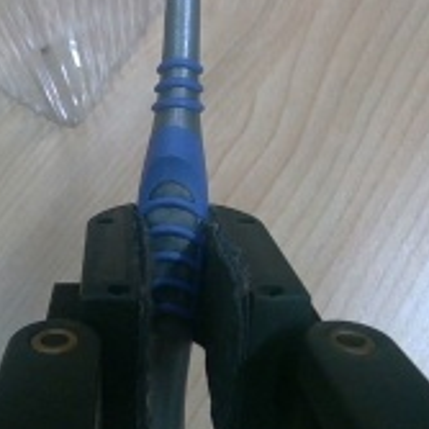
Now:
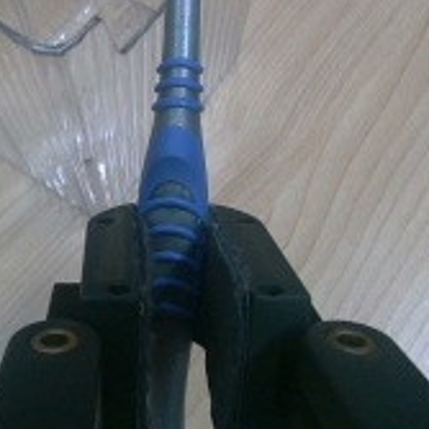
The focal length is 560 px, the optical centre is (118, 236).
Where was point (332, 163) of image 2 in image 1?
[318, 44]
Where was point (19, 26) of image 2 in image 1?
out of view
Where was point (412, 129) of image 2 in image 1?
[404, 1]
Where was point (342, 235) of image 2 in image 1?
[332, 121]
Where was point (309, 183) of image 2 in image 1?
[294, 69]
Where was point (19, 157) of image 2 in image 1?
out of view
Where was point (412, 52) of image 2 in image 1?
out of view
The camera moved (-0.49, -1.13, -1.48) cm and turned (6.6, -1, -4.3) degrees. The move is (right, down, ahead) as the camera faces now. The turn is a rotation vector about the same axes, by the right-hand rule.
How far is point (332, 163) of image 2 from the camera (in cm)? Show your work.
Same point in image 1: (318, 44)
Lens distortion: small
Without the rotation = (318, 44) rotated by (-6.6, 1, 4.3) degrees = (334, 128)
Parallax in y = 128 − 163 = -35 px
Pixels from centre = 128 − 236 = -108 px
Depth = (focal length × move down − pixels from centre × move ahead) ÷ parallax = (560 × (-1.13) − (-108) × (-1.48)) ÷ (-35) = (-632.8 − 159.84) ÷ (-35) = -792.64 ÷ (-35) = 22.6 cm
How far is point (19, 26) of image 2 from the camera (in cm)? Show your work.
Same point in image 1: out of view, so can't triangulate
Depth ≈ 23.7 cm
